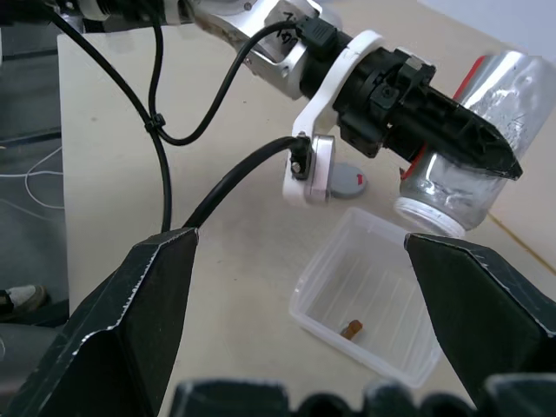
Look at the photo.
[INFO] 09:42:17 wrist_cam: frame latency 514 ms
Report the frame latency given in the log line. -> The frame latency is 514 ms.
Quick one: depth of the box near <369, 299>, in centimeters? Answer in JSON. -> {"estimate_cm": 28.6}
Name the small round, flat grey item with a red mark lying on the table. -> a lid
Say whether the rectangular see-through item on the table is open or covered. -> It is open, with no cover on top.
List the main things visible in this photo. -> robot arm, black cables, clear jar, plastic container, grey lid, table, shoe
